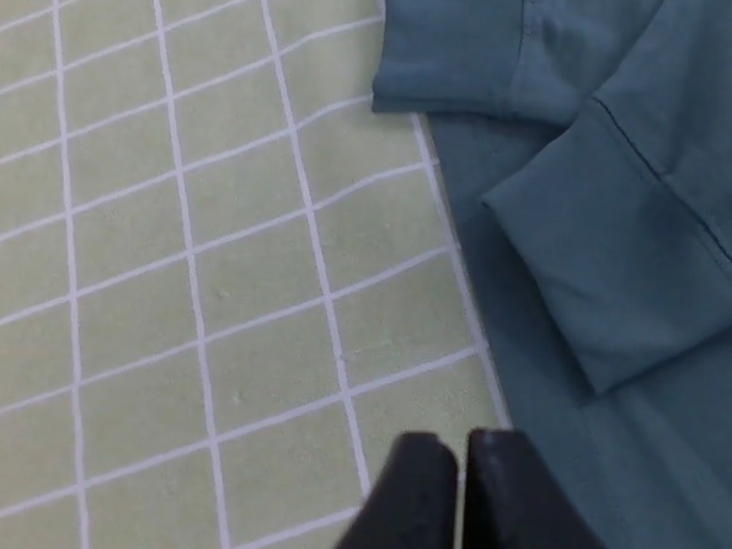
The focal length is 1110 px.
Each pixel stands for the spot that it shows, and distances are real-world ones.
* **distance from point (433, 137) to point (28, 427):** 0.18 metres.
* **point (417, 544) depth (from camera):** 0.09 metres.
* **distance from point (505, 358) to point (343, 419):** 0.06 metres.
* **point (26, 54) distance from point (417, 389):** 0.26 metres.
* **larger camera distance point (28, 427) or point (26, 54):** Point (26, 54).
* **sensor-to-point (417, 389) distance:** 0.36 metres.
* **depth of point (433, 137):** 0.41 metres.
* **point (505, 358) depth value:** 0.36 metres.
